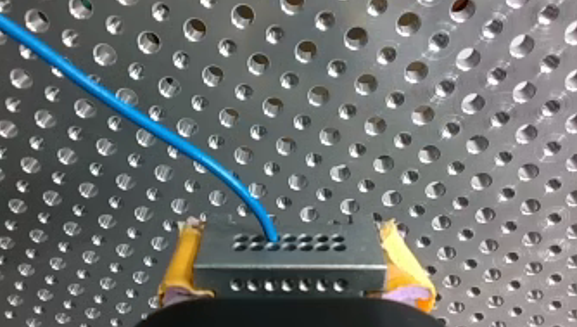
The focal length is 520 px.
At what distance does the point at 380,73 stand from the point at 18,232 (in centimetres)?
20.1

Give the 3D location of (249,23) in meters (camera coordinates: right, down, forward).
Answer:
(-0.015, -0.055, 0.205)

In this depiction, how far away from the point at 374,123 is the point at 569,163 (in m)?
0.088

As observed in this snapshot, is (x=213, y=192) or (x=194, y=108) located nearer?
(x=194, y=108)

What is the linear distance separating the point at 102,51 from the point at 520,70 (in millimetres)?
169

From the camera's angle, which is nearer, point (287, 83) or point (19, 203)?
point (287, 83)

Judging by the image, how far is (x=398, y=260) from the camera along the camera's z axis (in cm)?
10.9

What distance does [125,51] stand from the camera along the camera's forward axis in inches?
8.36

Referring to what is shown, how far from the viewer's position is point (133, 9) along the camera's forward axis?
7.98 inches

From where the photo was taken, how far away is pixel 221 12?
7.96 inches

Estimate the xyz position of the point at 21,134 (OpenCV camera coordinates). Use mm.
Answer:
(-122, -13, 236)

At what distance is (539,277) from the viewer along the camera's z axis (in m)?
0.268

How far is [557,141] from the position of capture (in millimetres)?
225

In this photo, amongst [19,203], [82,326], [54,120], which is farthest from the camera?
[82,326]

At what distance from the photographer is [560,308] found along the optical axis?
280 millimetres

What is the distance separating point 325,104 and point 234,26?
0.050 meters

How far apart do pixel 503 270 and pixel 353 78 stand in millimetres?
133

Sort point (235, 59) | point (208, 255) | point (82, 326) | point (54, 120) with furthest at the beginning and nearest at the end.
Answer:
point (82, 326)
point (54, 120)
point (235, 59)
point (208, 255)

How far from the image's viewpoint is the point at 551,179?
0.236 meters

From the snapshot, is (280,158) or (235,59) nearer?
(235,59)

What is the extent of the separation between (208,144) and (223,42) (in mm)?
49

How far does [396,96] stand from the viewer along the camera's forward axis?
221 mm

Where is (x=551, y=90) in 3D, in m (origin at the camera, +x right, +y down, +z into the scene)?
(0.106, -0.029, 0.213)
